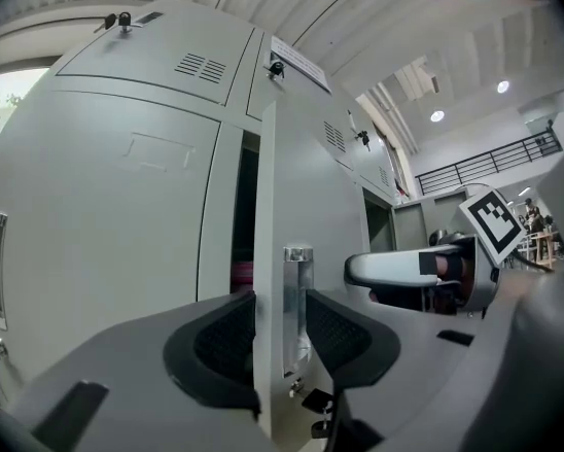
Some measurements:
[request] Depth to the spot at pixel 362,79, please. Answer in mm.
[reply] 956 mm
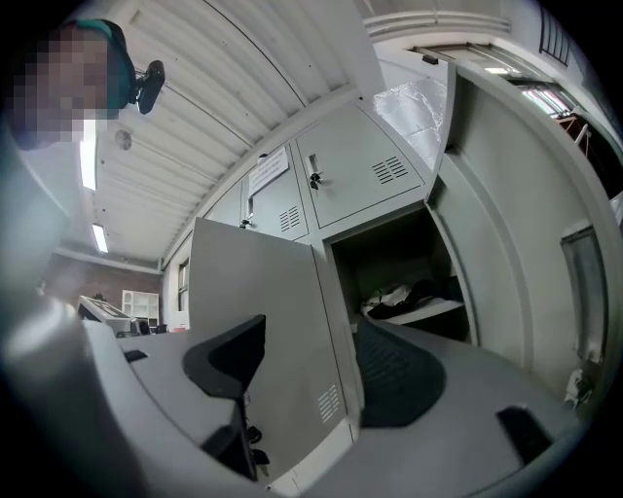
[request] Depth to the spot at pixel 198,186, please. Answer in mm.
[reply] 1676 mm
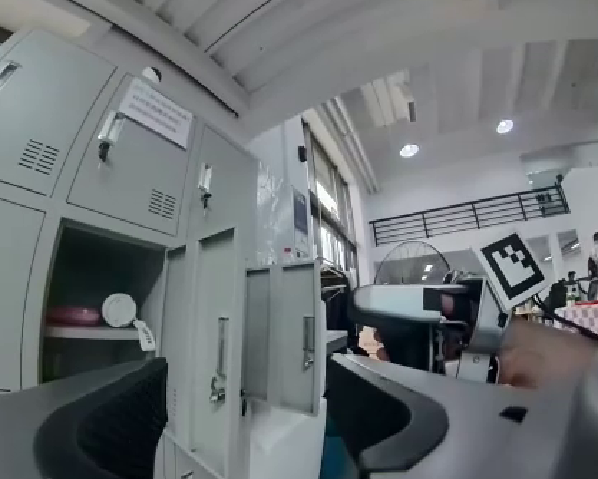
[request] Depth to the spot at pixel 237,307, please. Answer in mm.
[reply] 294 mm
